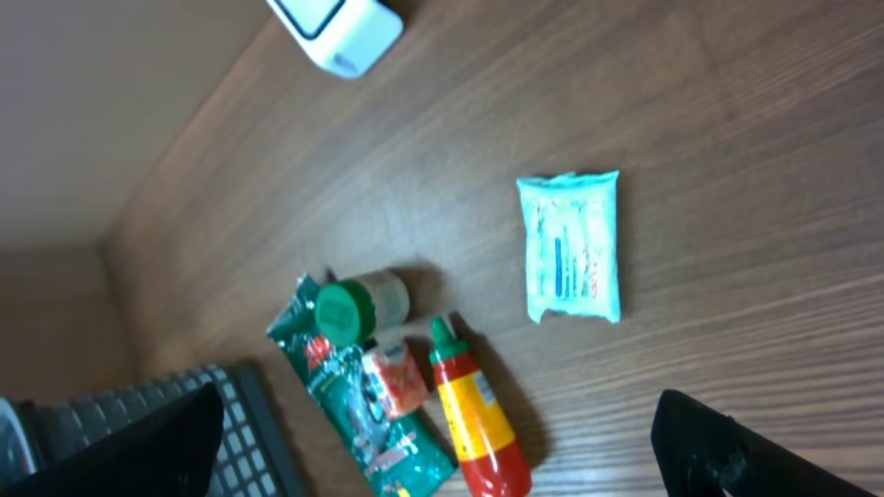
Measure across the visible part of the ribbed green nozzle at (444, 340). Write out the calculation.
Real size: about 4.0 cm
Edges: (437, 318), (450, 356)
Size in pixels = sqrt((450 - 437)^2 + (356 - 318)^2) = 40 px
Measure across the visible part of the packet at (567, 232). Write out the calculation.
Real size: about 11.5 cm
Edges: (567, 175), (569, 314)
Size in pixels = sqrt((569 - 567)^2 + (314 - 175)^2) = 139 px
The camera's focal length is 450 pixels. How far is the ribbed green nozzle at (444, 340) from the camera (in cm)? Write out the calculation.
Distance from the camera = focal length * real size / size in pixels = 450 * 4.0 / 40 = 45.0 cm
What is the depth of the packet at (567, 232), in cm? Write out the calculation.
Distance from the camera = focal length * real size / size in pixels = 450 * 11.5 / 139 = 37.2 cm
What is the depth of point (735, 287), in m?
0.33
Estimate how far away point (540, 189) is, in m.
0.37
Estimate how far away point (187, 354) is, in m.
0.80
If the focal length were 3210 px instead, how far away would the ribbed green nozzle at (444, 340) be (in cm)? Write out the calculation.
Distance from the camera = focal length * real size / size in pixels = 3210 * 4.0 / 40 = 321.0 cm
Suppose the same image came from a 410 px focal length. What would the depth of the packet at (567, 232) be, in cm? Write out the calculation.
Distance from the camera = focal length * real size / size in pixels = 410 * 11.5 / 139 = 33.9 cm
